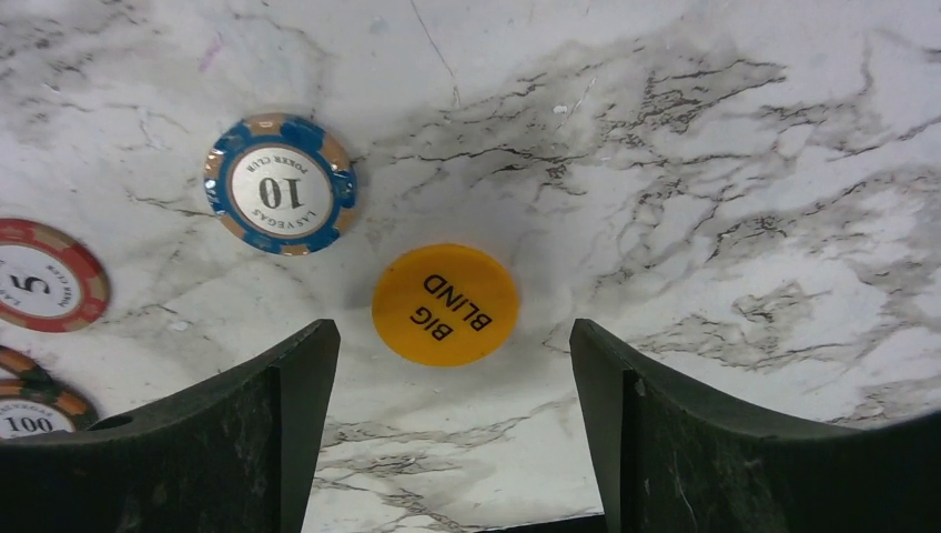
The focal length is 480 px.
Prompt: Compute the distance between the fingertips and the orange Big Blind button at (444, 305).
Response: 0.5 inches

